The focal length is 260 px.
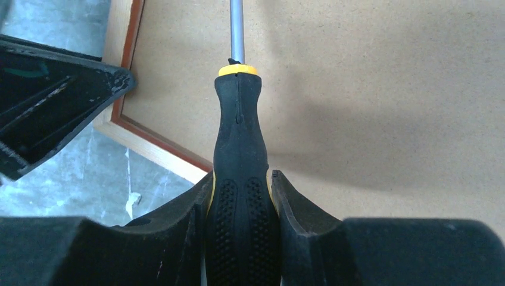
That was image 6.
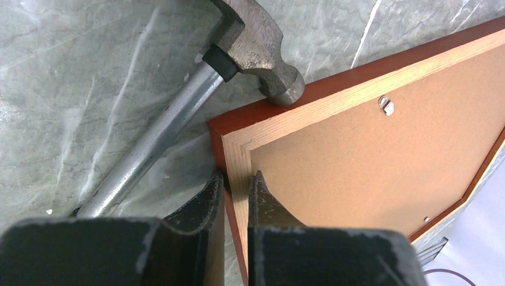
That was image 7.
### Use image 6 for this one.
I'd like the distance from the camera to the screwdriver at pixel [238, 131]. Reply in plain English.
That's 0.104 m.

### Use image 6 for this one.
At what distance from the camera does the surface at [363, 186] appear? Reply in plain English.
0.165 m from the camera.

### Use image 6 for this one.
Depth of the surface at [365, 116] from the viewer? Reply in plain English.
It's roughly 0.150 m from the lens.

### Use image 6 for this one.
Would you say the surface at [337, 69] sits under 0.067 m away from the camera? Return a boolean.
False

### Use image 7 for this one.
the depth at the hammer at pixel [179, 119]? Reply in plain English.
Depth: 0.115 m.

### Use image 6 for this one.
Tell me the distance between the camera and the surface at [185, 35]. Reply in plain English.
Somewhere near 0.163 m.

